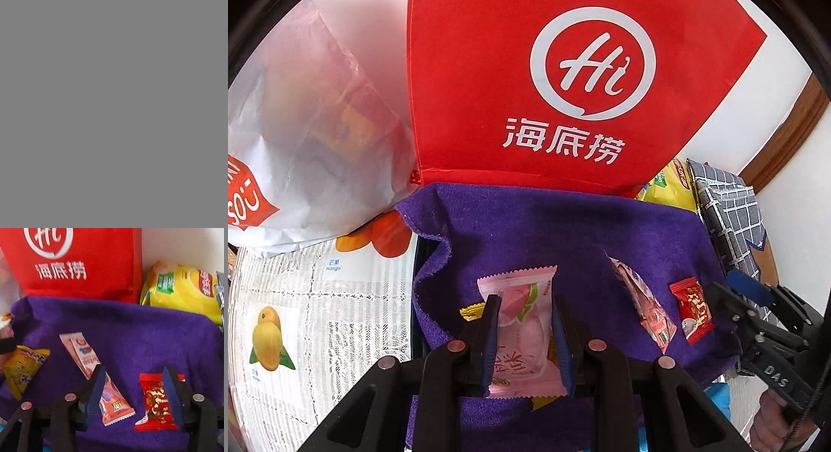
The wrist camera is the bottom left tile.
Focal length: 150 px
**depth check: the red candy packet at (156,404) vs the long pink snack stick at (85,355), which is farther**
The long pink snack stick

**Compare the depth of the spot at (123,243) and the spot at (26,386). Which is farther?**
The spot at (26,386)

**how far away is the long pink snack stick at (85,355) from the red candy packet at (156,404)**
~98 millimetres

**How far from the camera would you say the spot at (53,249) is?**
~168 millimetres

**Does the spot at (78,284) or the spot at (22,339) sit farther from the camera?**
The spot at (22,339)

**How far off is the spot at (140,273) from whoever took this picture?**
~234 millimetres

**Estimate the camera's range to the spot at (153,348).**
~204 millimetres

